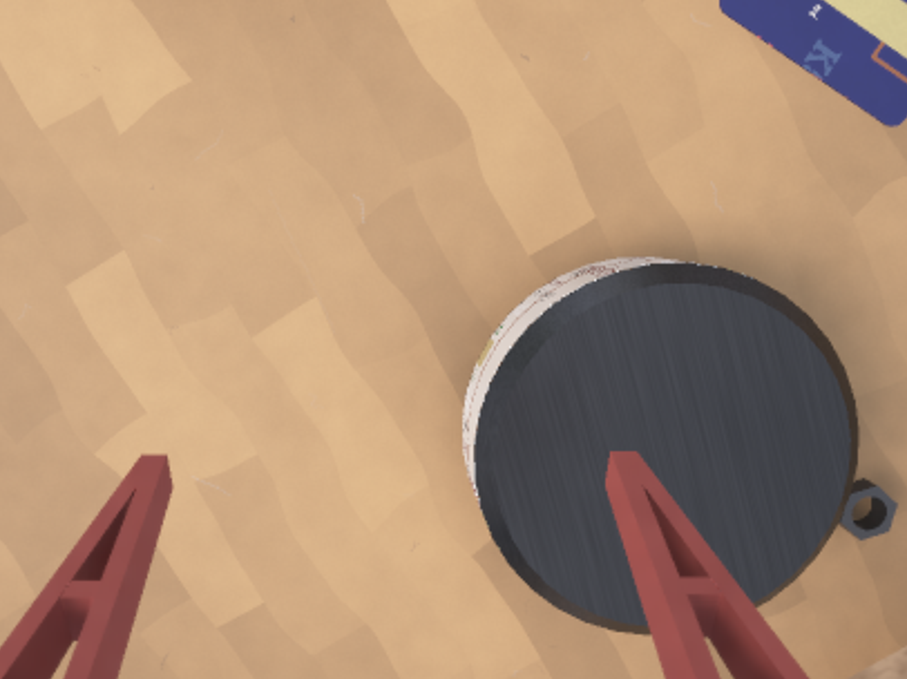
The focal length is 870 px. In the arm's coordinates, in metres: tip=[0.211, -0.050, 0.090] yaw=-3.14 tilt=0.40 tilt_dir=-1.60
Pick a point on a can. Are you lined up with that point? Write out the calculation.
Can: pixel (666, 396)
Going straight down, the gripper lands at: (382, 373)
Error right in the picture ≈ 0.060 m
Error up in the picture ≈ 0.001 m
Picture right, in the arm's axes = (cos(yaw), sin(yaw)) = (cos(-3.14), sin(-3.14)) = (-1.000, -0.002)
Picture up, in the arm's axes = (-sin(yaw), cos(yaw)) = (0.002, -1.000)
Move = error right · picture right + error up · picture up = 0.060 · (-1.000, -0.002) + 0.001 · (0.002, -1.000) = (-0.060, -0.001) m
New position = tip + move = (0.211, -0.050) + (-0.060, -0.001) = (0.151, -0.051) m
Distance to move = √((-0.060)² + (-0.001)²) = 0.060 m
Lined up (within 0.02 m)? 0.060 ≥ 0.02, so no
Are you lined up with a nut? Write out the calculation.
Nut: pixel (874, 517)
Going straight down, the gripper lands at: (382, 373)
Error right in the picture ≈ 0.126 m
Error up in the picture ≈ -0.038 m
Picture right, in the arm's axes = (cos(yaw), sin(yaw)) = (cos(-3.14), sin(-3.14)) = (-1.000, -0.002)
Picture up, in the arm's axes = (-sin(yaw), cos(yaw)) = (0.002, -1.000)
Move = error right · picture right + error up · picture up = 0.126 · (-1.000, -0.002) + (-0.038) · (0.002, -1.000) = (-0.126, 0.038) m
New position = tip + move = (0.211, -0.050) + (-0.126, 0.038) = (0.085, -0.012) m
Distance to move = √((-0.126)² + 0.038²) = 0.132 m
Lined up (within 0.02 m)? 0.132 ≥ 0.02, so no
